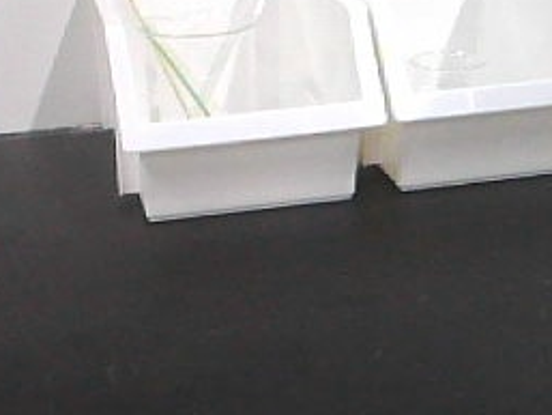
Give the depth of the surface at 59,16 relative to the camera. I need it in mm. 791 mm
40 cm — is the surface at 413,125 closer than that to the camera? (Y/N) N
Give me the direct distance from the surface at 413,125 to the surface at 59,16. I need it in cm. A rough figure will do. 30 cm
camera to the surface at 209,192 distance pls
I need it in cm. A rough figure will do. 64 cm
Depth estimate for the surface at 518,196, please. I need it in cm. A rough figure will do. 66 cm
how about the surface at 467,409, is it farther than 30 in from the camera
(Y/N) N
